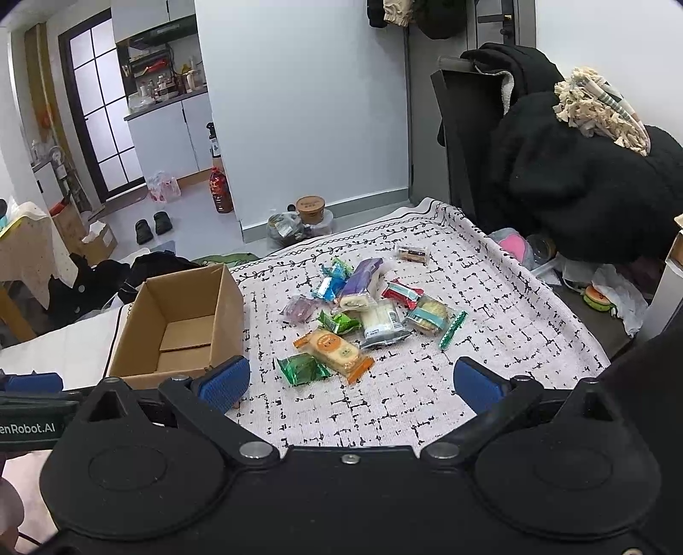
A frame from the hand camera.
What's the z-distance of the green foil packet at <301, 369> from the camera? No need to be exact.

Approximately 37 cm

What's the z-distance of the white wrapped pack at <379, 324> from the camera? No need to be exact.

Approximately 41 cm

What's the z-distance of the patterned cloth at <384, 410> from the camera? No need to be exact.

Approximately 34 cm

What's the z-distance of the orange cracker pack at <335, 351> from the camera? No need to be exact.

Approximately 39 cm

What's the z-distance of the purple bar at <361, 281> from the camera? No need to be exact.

Approximately 44 cm

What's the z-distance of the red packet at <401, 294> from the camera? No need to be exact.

Approximately 45 cm

